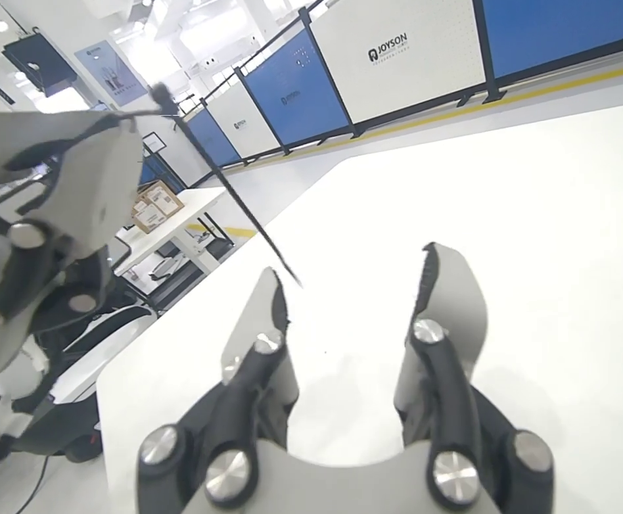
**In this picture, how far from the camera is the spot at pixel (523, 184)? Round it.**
10 in

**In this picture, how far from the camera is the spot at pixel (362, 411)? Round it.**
8 in

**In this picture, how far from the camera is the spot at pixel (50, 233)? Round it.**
5 in

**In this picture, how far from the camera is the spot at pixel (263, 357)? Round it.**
3 in

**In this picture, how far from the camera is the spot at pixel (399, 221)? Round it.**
13 in

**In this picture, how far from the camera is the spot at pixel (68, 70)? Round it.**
114 in

